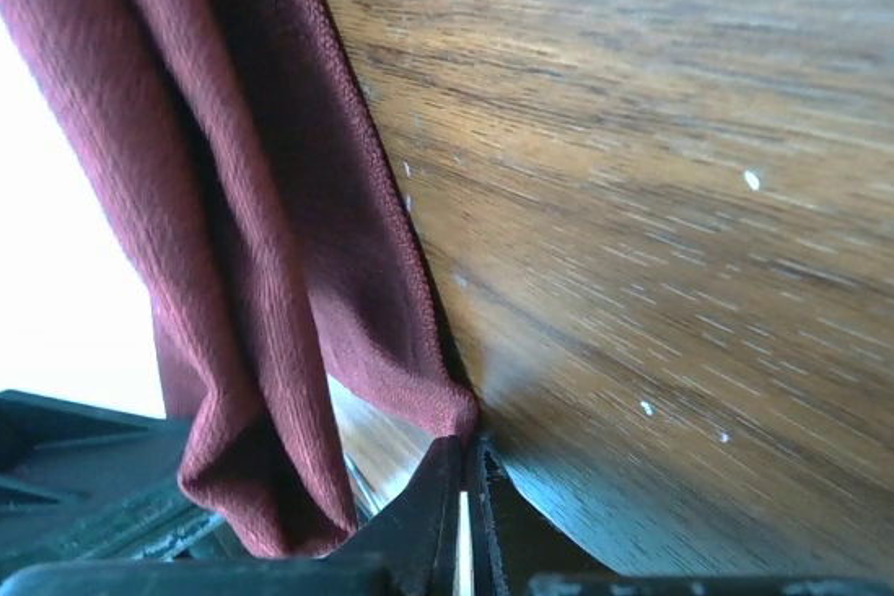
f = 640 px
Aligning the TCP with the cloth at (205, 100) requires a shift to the left.
